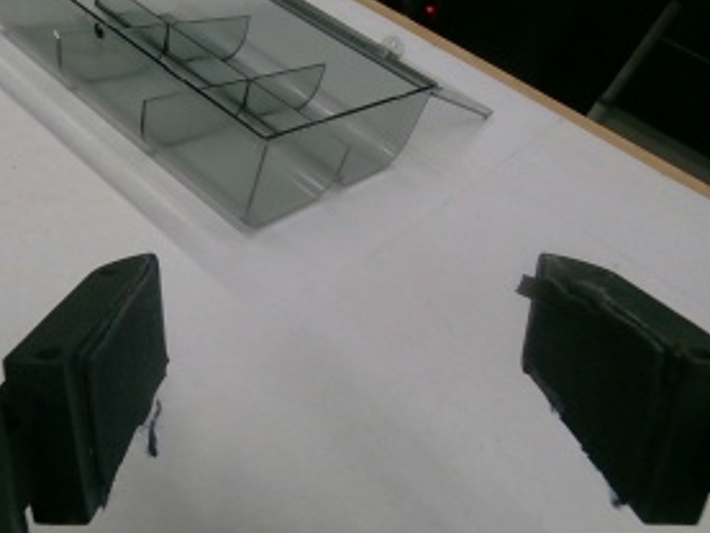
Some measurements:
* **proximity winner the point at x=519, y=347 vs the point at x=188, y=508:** the point at x=188, y=508
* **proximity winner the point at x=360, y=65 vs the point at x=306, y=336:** the point at x=306, y=336
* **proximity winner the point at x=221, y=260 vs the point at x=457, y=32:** the point at x=221, y=260
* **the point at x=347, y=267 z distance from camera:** 22.1 cm
